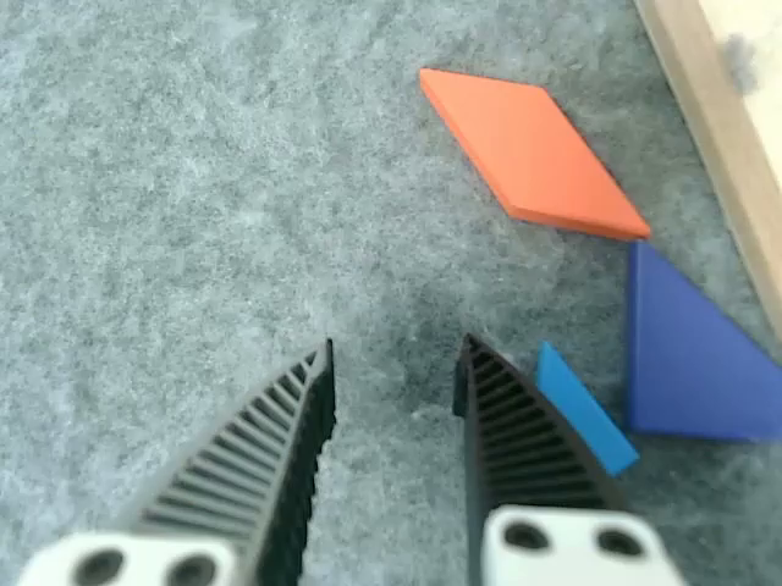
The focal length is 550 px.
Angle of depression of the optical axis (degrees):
76 degrees
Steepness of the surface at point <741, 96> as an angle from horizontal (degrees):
2 degrees
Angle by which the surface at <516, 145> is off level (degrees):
3 degrees
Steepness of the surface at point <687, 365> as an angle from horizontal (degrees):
1 degree
